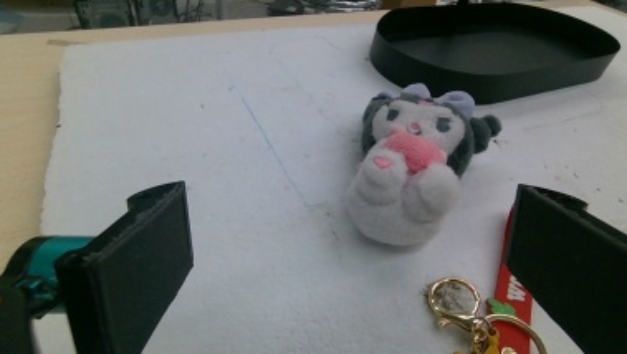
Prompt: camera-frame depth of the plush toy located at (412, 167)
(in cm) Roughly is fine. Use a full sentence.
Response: The range from the camera to the plush toy located at (412, 167) is 17 cm.

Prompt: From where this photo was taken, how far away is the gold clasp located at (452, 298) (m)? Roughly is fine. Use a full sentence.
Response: From where the picture was taken, the gold clasp located at (452, 298) is about 0.18 m away.

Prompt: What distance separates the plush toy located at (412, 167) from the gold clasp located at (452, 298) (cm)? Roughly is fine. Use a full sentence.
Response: Going straight from the plush toy located at (412, 167) to the gold clasp located at (452, 298) covers 7 cm.

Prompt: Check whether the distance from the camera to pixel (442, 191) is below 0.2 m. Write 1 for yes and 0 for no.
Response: 1

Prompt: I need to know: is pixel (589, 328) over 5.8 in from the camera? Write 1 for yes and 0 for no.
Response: 0

